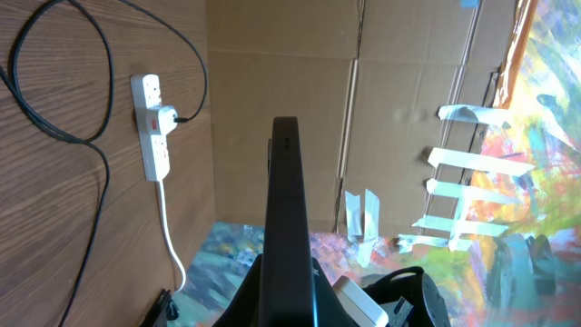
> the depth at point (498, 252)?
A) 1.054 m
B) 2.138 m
A
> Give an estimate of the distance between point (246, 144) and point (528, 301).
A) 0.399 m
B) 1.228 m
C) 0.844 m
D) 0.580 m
B
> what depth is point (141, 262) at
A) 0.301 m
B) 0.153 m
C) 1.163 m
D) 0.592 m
D
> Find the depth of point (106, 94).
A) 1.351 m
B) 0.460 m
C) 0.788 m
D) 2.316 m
B
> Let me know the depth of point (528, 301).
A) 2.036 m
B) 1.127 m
B
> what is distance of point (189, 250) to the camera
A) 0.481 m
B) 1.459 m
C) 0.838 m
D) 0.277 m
C
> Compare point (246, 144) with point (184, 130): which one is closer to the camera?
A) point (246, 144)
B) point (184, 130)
B
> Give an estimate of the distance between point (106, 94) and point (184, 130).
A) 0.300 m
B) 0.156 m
A
